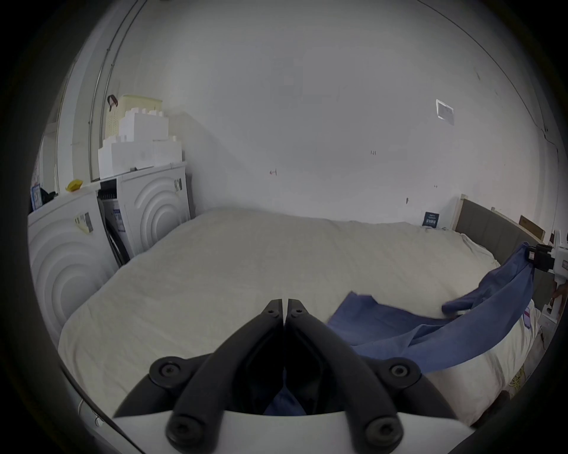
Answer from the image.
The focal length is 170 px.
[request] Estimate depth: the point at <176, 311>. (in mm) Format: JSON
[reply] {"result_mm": 344}
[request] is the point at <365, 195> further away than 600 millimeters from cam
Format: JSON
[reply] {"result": true}
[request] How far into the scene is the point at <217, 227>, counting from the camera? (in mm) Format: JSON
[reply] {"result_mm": 815}
